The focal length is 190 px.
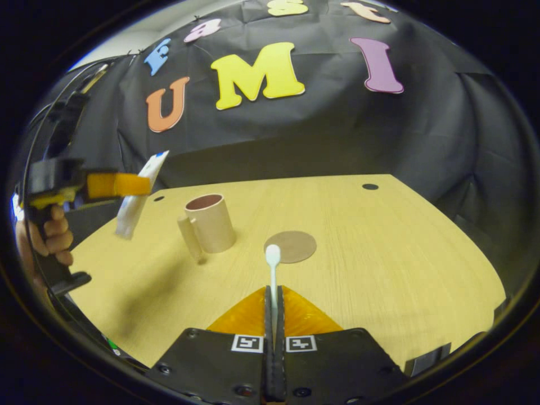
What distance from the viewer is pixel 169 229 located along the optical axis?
0.428m

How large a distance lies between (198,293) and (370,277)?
0.245 metres

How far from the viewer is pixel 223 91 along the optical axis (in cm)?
64.1

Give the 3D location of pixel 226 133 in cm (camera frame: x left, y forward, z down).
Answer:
(18.6, 70.6, -33.7)

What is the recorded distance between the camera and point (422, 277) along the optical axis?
161 mm

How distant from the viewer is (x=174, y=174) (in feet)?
2.746

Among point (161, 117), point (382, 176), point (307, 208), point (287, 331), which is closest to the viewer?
point (287, 331)

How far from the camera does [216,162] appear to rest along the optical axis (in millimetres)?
768

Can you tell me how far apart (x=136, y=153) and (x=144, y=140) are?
0.336 ft

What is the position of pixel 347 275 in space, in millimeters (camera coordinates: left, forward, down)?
(-106, 213, 113)

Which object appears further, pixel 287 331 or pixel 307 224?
pixel 307 224

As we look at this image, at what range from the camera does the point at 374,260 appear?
226 mm

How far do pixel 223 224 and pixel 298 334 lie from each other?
257 mm

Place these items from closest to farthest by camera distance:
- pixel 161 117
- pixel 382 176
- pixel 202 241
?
pixel 202 241 → pixel 382 176 → pixel 161 117

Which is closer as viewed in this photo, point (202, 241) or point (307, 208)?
point (202, 241)

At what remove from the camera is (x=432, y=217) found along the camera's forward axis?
28.3cm

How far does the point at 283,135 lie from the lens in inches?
25.80

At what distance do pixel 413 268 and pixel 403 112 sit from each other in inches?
24.99

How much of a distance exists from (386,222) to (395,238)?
0.062 m

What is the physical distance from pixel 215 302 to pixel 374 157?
715 mm

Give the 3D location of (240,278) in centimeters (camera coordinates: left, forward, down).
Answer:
(4.4, 24.0, 12.6)

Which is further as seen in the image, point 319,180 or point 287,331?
point 319,180

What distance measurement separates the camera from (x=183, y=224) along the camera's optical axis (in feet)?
0.810
